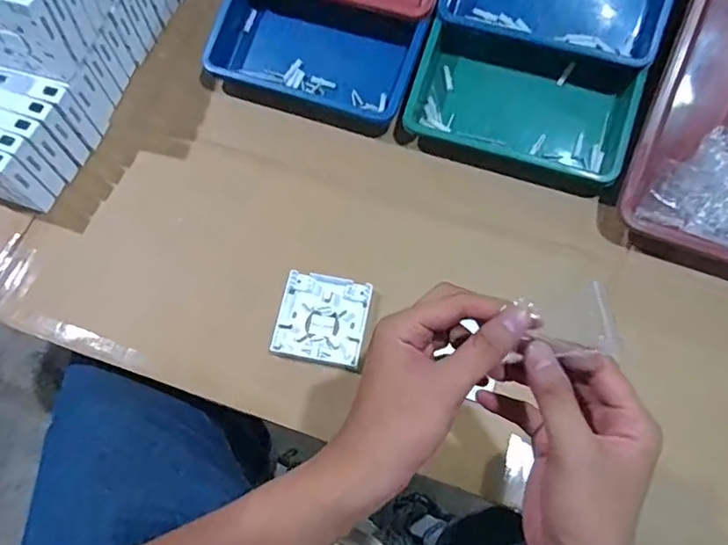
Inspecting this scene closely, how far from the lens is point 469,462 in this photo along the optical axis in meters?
0.509

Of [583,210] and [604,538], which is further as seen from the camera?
[583,210]

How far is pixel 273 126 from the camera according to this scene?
0.626 m

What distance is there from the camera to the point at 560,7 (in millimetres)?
616

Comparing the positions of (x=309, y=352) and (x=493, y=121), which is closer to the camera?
(x=309, y=352)

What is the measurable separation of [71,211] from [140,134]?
119 mm

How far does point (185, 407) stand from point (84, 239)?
218 mm

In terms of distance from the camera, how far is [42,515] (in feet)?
1.618

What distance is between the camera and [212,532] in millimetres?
311

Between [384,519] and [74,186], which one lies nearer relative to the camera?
[74,186]

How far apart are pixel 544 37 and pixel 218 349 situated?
1.613ft

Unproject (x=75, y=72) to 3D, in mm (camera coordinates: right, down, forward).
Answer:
(-301, -208, 571)

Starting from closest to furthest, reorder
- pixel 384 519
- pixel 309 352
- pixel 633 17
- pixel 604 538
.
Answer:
pixel 604 538
pixel 309 352
pixel 633 17
pixel 384 519

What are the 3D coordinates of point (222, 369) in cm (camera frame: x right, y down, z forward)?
(-14.2, 9.8, 55.2)

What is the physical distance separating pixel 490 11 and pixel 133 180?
45.1 cm

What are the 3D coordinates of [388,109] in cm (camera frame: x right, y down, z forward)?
(2.8, -18.7, 62.9)

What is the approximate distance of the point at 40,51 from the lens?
1.751 feet

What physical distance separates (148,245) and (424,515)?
71.5 cm

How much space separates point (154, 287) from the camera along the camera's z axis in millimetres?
574

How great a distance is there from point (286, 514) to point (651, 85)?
54.0 centimetres

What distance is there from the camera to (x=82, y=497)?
0.491 m

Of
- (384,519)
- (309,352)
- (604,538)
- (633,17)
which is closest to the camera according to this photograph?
(604,538)

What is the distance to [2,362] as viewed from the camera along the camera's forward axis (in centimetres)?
131.2
